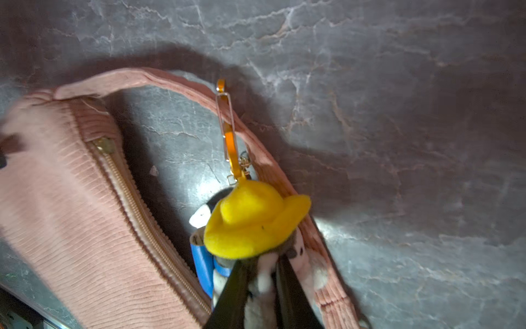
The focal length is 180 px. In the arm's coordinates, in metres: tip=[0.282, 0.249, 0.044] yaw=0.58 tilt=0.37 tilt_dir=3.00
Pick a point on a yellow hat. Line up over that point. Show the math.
Yellow hat: pixel (254, 218)
Where the gripper would land: (260, 266)
Gap right in the picture ≈ -0.002 m
Gap up in the picture ≈ 0.028 m
Picture right, in the arm's axes = (cos(yaw), sin(yaw)) = (cos(0.58), sin(0.58)) = (0.836, 0.548)
Picture up, in the arm's axes = (-sin(yaw), cos(yaw)) = (-0.548, 0.836)
Move = gap right × picture right + gap up × picture up = -0.002 × (0.836, 0.548) + 0.028 × (-0.548, 0.836) = (-0.017, 0.022) m
Target = tip + move = (0.282, 0.249) + (-0.017, 0.022) = (0.265, 0.271) m
Length of the move = √((-0.017)² + 0.022²) = 0.028 m
Lined up to begin with (within 0.02 m)? 0.028 ≥ 0.02, so no
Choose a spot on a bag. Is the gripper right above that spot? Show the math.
Bag: pixel (79, 225)
Where the gripper would land: (260, 266)
Gap right in the picture ≈ -0.142 m
Gap up in the picture ≈ -0.005 m (as if seen from straight overhead; perspective puts the point's pixel above the landing spot)
Picture right, in the arm's axes = (cos(yaw), sin(yaw)) = (cos(0.58), sin(0.58)) = (0.836, 0.548)
Picture up, in the arm's axes = (-sin(yaw), cos(yaw)) = (-0.548, 0.836)
Move = gap right × picture right + gap up × picture up = -0.142 × (0.836, 0.548) + (-0.005) × (-0.548, 0.836) = (-0.116, -0.082) m
Target = tip + move = (0.282, 0.249) + (-0.116, -0.082) = (0.166, 0.167) m
Length of the move = √((-0.116)² + (-0.082)²) = 0.142 m
Lined up (within 0.02 m)? 0.142 ≥ 0.02, so no
